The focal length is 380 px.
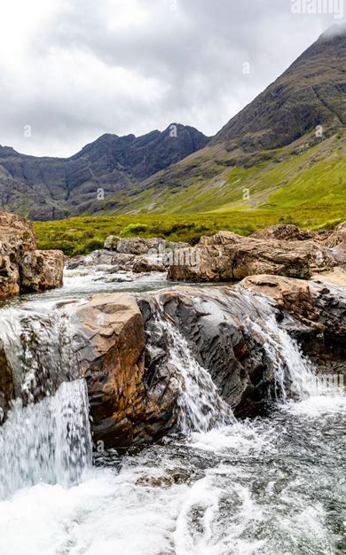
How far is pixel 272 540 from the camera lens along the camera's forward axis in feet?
26.7

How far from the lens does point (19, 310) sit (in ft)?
42.7

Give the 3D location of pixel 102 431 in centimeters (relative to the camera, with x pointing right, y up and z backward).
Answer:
(-219, -478, -1178)

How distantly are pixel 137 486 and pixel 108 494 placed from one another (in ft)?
2.55

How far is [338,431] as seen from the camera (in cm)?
1324

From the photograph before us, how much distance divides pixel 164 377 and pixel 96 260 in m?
53.1

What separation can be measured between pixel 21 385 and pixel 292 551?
315 inches

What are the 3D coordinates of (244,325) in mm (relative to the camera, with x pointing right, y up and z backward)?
(3322, -2255, -17663)

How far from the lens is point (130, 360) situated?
13061 mm

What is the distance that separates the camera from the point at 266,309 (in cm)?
2010

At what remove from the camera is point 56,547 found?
8096mm

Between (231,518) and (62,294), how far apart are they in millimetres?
21680

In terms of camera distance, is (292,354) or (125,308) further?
(292,354)

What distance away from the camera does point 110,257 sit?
64.6 metres

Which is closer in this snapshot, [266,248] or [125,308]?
[125,308]

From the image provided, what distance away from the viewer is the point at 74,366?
11987 mm

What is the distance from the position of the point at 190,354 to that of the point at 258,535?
7832mm

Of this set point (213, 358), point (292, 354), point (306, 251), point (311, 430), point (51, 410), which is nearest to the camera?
point (51, 410)

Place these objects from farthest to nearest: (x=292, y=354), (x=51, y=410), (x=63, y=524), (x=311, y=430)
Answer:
(x=292, y=354), (x=311, y=430), (x=51, y=410), (x=63, y=524)

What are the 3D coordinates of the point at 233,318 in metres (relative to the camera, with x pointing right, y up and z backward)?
(2.79, -1.90, -17.42)

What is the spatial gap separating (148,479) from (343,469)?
555cm

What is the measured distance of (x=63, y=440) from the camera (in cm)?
1106

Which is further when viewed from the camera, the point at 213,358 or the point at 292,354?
the point at 292,354
